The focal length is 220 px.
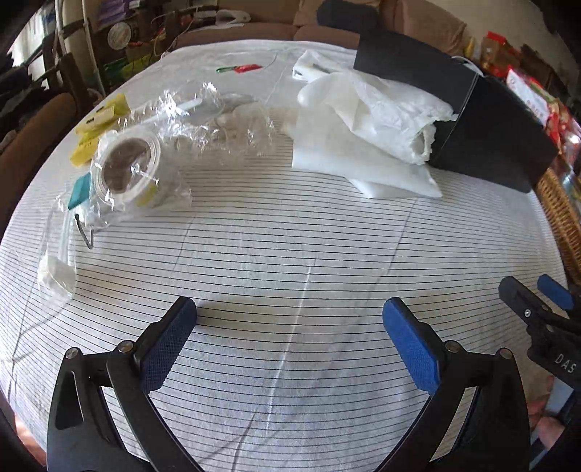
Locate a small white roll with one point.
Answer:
(56, 274)

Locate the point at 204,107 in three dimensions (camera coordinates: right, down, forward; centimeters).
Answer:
(-6.6, -10.0, 14.6)

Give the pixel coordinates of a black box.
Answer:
(486, 119)

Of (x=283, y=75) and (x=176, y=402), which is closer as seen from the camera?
(x=176, y=402)

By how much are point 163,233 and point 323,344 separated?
12.1 centimetres

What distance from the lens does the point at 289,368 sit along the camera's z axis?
10.0 cm

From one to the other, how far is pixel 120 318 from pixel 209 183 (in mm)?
115

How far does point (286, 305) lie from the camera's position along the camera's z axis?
0.388 ft

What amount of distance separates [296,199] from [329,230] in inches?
1.27

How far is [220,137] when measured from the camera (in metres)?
0.15

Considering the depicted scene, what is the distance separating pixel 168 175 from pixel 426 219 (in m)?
0.20

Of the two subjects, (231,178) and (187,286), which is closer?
(187,286)

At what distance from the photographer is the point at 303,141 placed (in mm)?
162

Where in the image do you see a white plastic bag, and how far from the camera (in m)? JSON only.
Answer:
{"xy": [377, 123], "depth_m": 0.151}

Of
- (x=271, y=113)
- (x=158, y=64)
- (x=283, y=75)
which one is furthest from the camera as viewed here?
(x=158, y=64)

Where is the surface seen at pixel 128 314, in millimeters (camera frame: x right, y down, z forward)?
(-96, 47, 104)

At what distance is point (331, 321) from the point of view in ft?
0.38

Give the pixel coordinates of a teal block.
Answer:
[80,190]

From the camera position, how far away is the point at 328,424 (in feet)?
0.27

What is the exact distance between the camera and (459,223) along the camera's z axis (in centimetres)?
16.0

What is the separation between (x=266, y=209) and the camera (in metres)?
0.15
